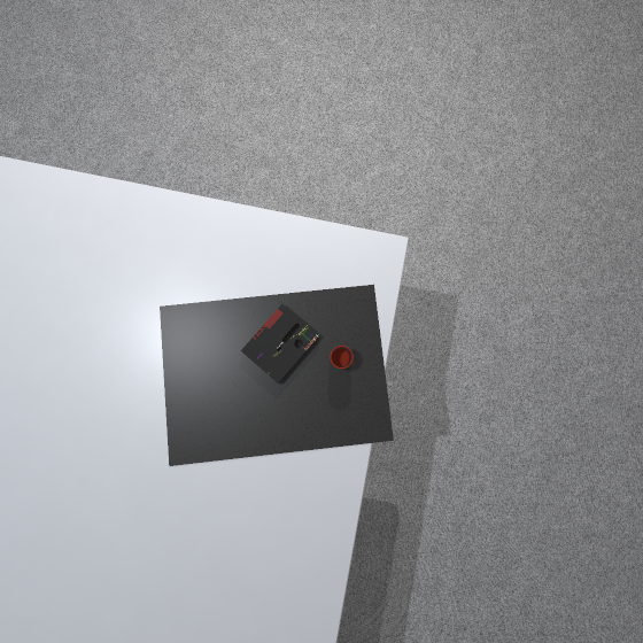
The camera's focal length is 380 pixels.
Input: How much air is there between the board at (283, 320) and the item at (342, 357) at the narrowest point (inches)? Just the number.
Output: 1.4
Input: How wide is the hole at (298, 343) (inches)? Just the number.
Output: 0.6
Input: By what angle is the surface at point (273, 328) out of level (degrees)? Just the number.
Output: 0
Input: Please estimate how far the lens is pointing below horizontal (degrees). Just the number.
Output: 83
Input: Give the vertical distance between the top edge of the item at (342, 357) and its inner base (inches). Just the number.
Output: 1.6
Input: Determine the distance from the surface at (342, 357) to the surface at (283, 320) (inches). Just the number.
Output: 5.2
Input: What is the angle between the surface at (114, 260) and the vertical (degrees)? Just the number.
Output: 90
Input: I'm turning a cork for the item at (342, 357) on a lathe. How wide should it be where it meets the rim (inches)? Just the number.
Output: 1.5
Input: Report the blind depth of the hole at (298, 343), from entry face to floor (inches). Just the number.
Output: 0.6
